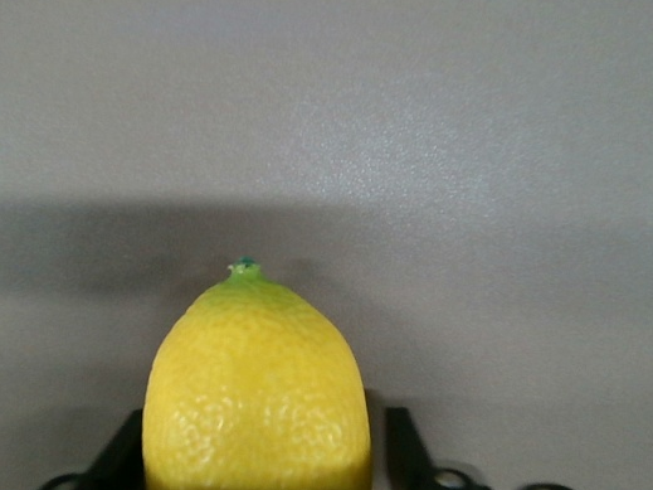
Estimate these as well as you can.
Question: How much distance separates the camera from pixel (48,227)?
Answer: 0.152 metres.

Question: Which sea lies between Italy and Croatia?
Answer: The Adriatic Sea lies between Italy and Croatia.

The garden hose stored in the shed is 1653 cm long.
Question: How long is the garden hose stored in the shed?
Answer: 1653 cm

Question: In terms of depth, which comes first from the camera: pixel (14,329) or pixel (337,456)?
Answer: Pixel (337,456).

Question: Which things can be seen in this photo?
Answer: A yellow lemon, black gripper parts and a plain grey surface are in view.

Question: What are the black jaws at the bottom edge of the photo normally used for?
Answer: Gripping and holding objects

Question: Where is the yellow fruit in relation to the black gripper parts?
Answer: The yellow fruit is between the black gripper parts.

